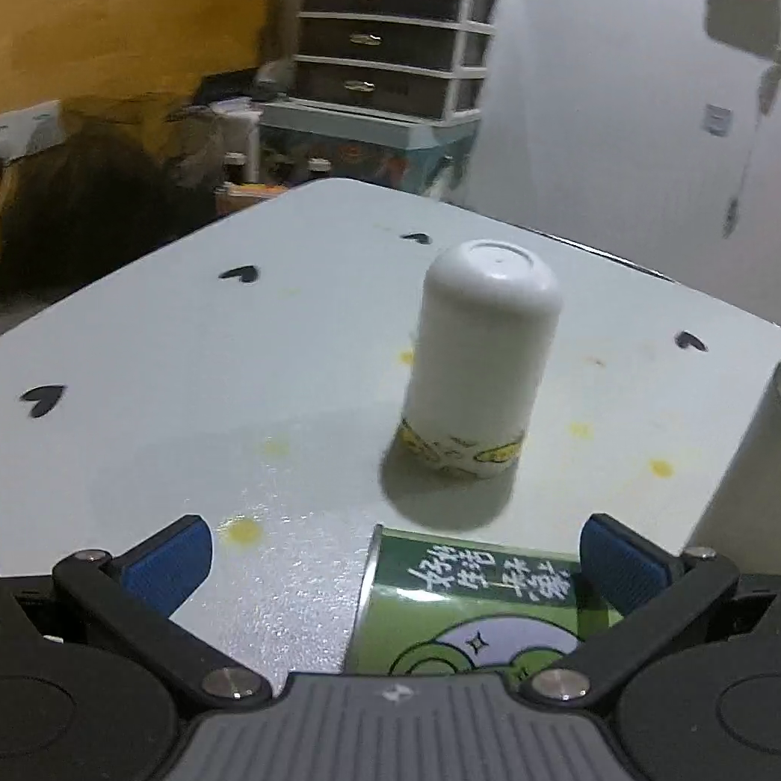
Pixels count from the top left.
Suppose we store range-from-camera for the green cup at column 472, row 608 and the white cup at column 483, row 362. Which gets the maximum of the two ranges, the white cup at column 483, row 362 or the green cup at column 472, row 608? the white cup
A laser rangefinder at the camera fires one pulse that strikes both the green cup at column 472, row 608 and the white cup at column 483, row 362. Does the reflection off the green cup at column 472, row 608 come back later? no
